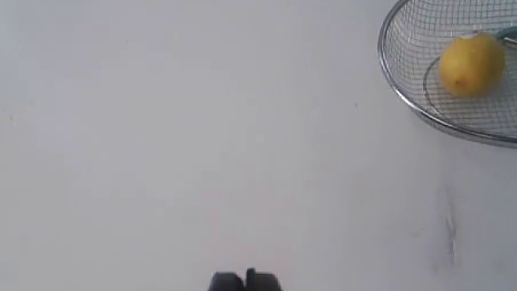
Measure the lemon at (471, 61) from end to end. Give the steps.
True size ≈ 5.2 cm
Edges: (466, 38), (478, 94)
Size in pixels = √((478 - 466)² + (94 - 38)²) = 57 px
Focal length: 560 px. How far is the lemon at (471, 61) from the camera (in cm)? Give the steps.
Distance = focal length · true size / size in pixels = 560 · 5.2 / 57 = 51.1 cm
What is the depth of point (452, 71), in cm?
51.8
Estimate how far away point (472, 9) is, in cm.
59.1
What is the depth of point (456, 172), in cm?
52.1
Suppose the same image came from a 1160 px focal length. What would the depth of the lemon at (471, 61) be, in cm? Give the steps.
Distance = focal length · true size / size in pixels = 1160 · 5.2 / 57 = 105.8 cm
